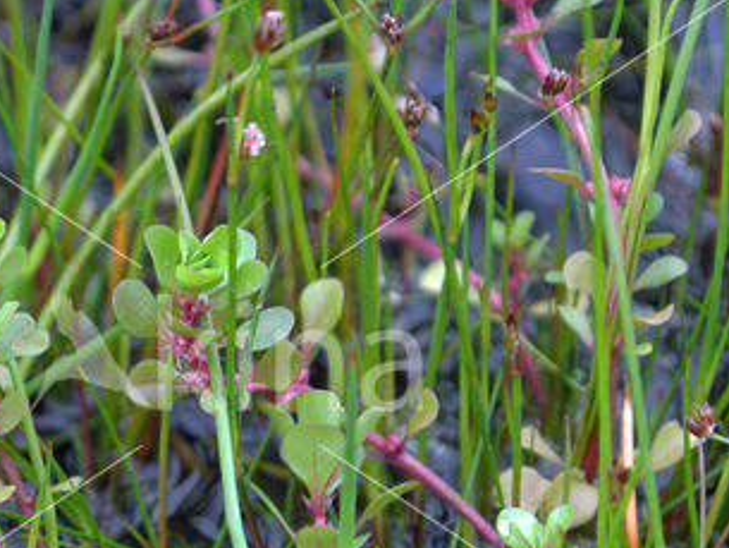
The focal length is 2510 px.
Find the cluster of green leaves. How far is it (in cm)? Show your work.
Position in the image: (199, 297)
Opposite edges: (127, 393), (254, 240)
Size in the image = √((254 - 127)² + (393 - 240)²) = 199 px
Physical size ≈ 2.8 cm
Depth = focal length · physical size / size in the image = 2510 · 2.8 / 199 = 35.3 cm
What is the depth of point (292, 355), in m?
0.371
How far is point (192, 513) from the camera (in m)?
0.425
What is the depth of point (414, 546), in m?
0.407
